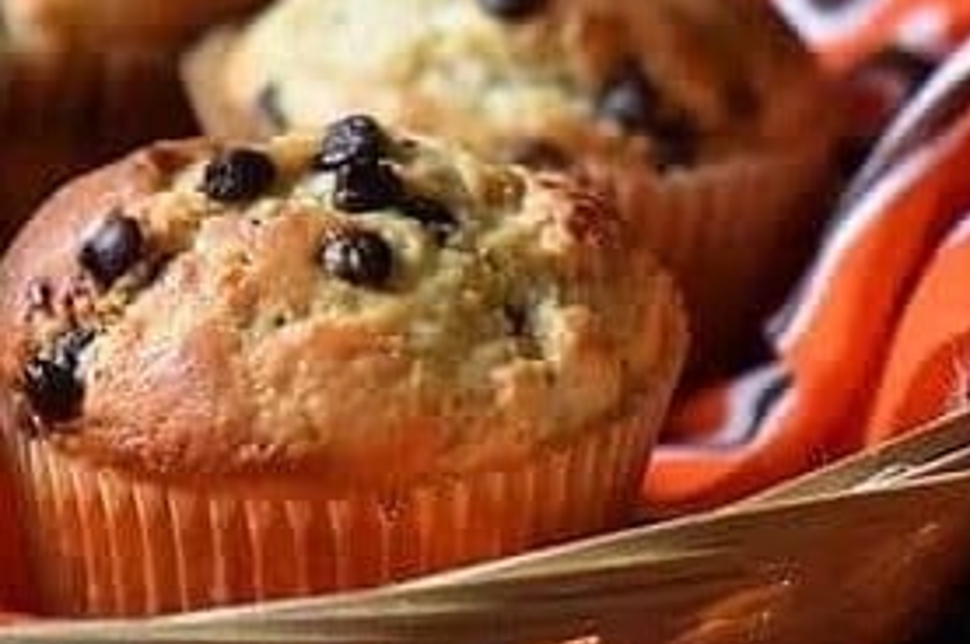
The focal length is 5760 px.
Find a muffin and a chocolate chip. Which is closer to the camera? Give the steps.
Muffin: pixel (558, 78), depth ≈ 66.3 cm
Chocolate chip: pixel (57, 379), depth ≈ 58.9 cm
Comparison: 58.9 < 66.3
Closer to the camera: chocolate chip
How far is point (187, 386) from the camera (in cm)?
58.4
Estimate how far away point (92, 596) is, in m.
0.60
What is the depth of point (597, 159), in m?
0.66
